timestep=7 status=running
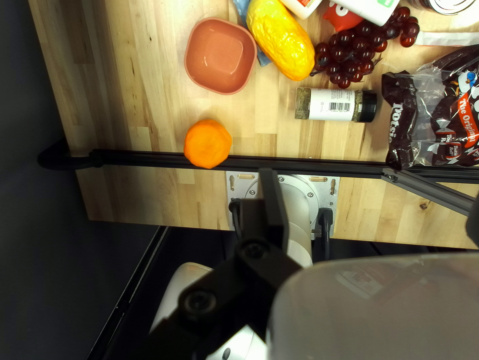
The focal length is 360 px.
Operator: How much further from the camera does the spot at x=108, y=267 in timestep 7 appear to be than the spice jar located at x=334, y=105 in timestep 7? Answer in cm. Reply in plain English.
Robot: The spot at x=108, y=267 in timestep 7 is 34.7 centimetres farther back.
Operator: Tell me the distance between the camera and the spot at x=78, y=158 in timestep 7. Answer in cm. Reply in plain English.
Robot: It's 59.1 centimetres away.
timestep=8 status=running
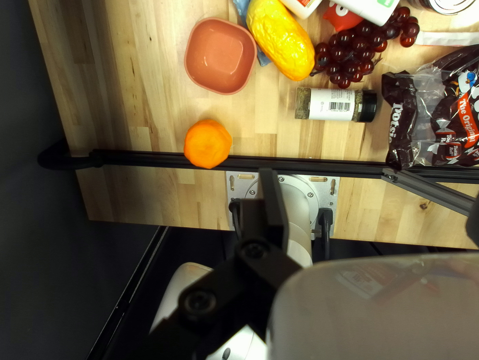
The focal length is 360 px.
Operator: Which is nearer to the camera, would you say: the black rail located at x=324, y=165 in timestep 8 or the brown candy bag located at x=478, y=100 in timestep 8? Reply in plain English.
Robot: The brown candy bag, by the look of it.
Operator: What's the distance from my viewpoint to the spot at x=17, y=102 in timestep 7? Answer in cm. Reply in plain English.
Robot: Roughly 54.3 centimetres.
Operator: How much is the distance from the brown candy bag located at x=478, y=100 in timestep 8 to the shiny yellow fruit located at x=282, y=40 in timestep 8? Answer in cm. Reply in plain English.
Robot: Best guess: 25.9 centimetres.
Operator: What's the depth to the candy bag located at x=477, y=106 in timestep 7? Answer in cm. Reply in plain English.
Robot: It's about 45.4 centimetres away.
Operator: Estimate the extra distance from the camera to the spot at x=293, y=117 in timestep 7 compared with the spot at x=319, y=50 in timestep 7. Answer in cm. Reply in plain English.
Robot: 7.4 centimetres farther.
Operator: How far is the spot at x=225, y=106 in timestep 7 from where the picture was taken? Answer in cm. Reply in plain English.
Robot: I'd estimate 54.6 centimetres.
